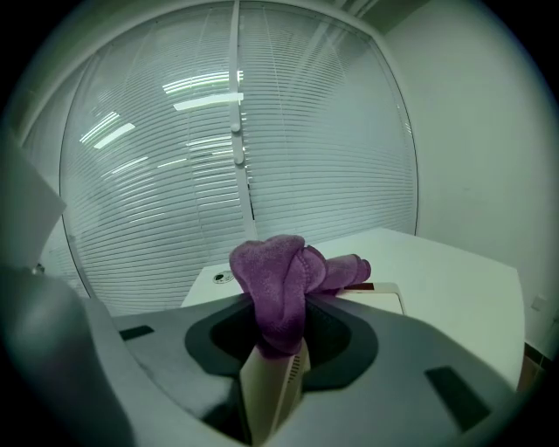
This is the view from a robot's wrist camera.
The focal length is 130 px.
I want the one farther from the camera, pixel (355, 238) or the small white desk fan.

Small white desk fan not visible

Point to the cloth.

(278, 284)

